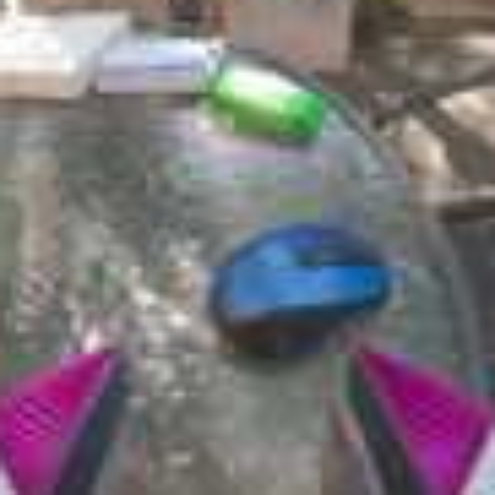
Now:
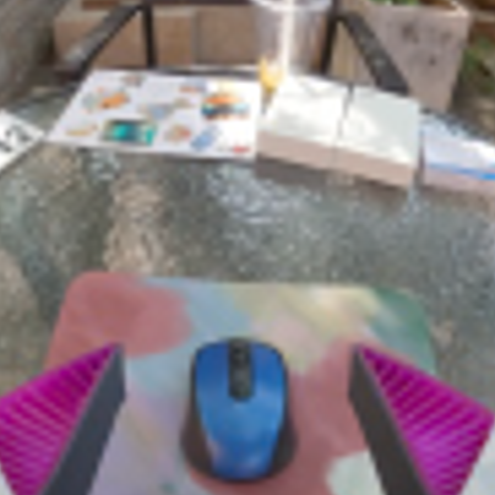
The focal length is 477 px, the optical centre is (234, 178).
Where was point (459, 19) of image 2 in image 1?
out of view
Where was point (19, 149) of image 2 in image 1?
out of view
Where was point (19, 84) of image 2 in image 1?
out of view
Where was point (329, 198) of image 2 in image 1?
out of view
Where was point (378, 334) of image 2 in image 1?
out of view
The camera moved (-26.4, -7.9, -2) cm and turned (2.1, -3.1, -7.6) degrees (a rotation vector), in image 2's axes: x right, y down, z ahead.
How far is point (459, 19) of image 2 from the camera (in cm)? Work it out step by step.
In image 1: out of view, so can't triangulate
Depth by eye ~ 152.1 cm
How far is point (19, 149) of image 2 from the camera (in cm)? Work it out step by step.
In image 1: out of view, so can't triangulate
Depth by eye ~ 44.4 cm
